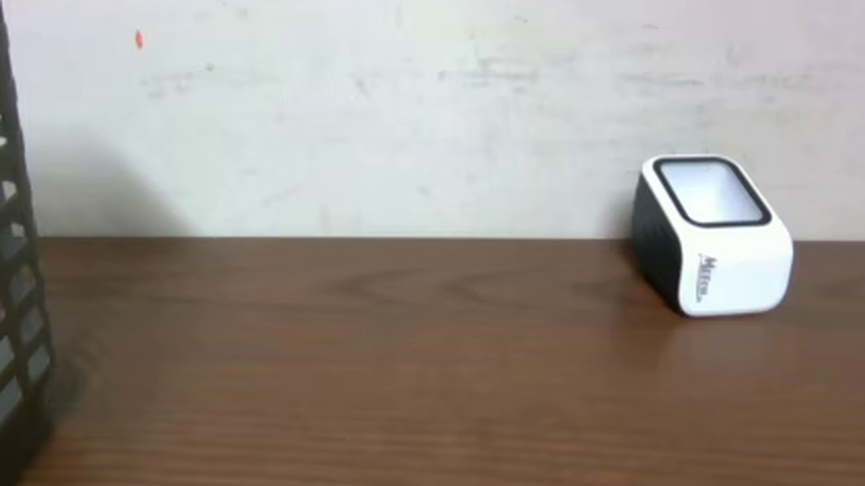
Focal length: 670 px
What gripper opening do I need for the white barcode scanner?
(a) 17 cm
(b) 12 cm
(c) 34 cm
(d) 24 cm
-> b
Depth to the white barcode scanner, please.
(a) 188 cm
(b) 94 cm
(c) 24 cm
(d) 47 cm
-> d
